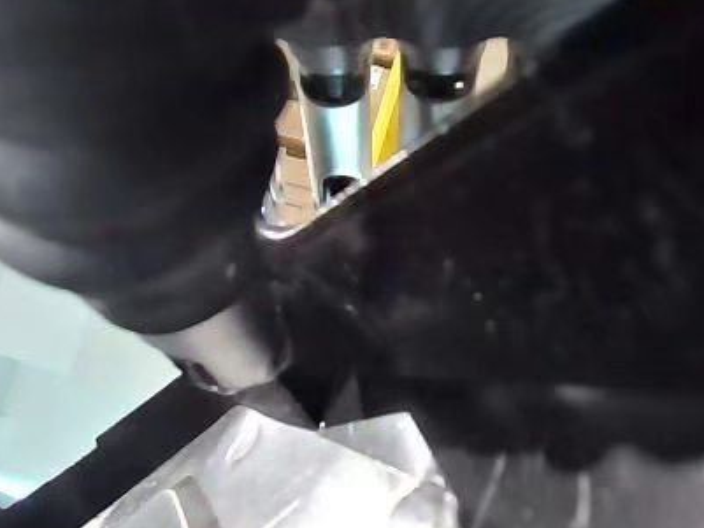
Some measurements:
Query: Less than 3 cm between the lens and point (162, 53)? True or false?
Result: false
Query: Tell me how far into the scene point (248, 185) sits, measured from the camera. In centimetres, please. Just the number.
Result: 7.9
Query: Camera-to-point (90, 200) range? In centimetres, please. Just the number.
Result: 6.6
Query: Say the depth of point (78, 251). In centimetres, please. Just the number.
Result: 7.3
